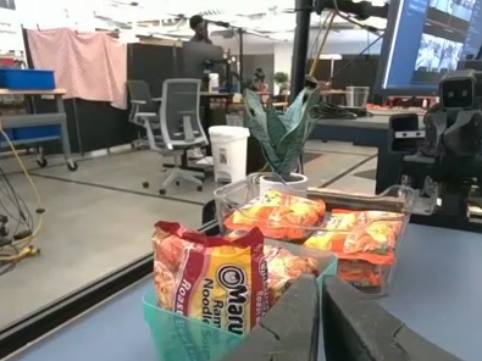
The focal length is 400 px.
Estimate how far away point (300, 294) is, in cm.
9.1
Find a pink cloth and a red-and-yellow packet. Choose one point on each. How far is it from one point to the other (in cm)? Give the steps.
Pink cloth: pixel (83, 55), depth ≈ 512.1 cm
Red-and-yellow packet: pixel (209, 267), depth ≈ 30.5 cm
Difference across the image ≈ 338.5 cm
Depth difference = 512.1 − 30.5 = 481.6 cm
Distance = √(difference across the image² + depth difference²) = √(338.5² + 481.6²) = 588.7 cm
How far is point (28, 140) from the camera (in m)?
4.412
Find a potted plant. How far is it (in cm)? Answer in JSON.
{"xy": [278, 128], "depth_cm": 71.3}
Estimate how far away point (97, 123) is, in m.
5.376
